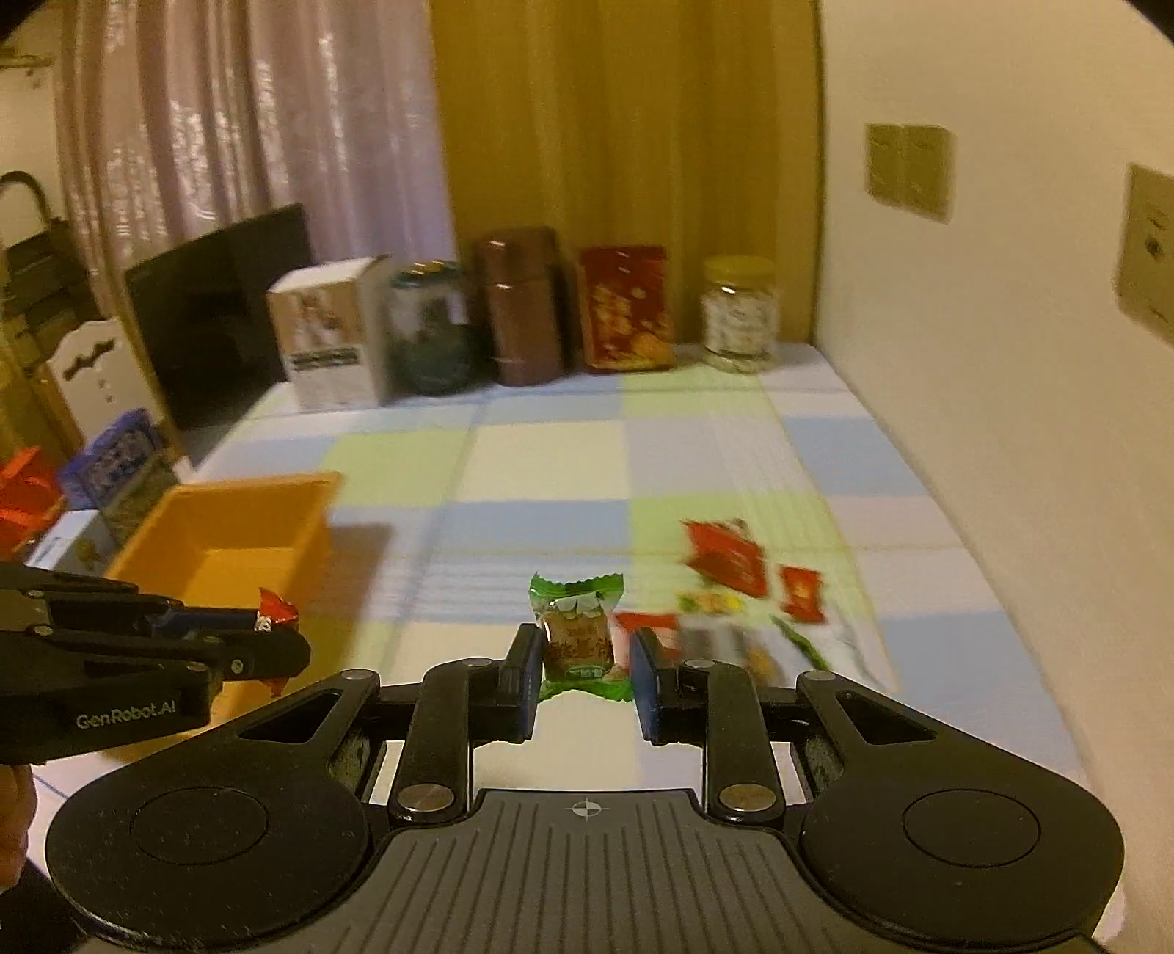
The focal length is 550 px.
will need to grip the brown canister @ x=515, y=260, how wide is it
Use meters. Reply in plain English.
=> A gripper closing on the brown canister @ x=515, y=260 needs an opening of about 0.086 m.
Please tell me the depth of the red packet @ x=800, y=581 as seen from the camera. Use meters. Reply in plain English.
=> The camera sees the red packet @ x=800, y=581 at a depth of 0.366 m.
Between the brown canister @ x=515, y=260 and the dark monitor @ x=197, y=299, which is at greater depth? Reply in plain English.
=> Ranking the brown canister @ x=515, y=260 and the dark monitor @ x=197, y=299 by depth, the farther comes out as the dark monitor.
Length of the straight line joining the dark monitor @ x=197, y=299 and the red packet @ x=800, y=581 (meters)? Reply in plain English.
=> The distance separating the dark monitor @ x=197, y=299 and the red packet @ x=800, y=581 is roughly 1.044 m.
